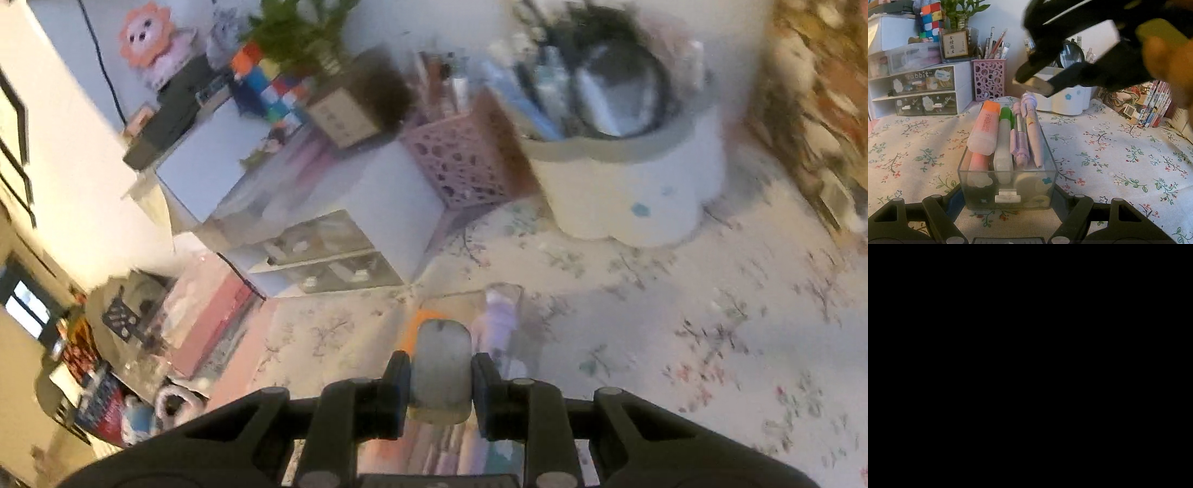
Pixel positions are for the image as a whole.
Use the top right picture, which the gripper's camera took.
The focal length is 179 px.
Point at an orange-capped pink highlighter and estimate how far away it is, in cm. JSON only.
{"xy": [983, 129], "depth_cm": 15.3}
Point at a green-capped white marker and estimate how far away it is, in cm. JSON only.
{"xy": [1004, 139], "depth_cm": 15.4}
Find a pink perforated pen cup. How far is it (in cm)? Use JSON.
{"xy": [989, 79], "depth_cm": 37.7}
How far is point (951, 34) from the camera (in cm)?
30.8
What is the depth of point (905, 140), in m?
0.242
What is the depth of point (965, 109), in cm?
34.9
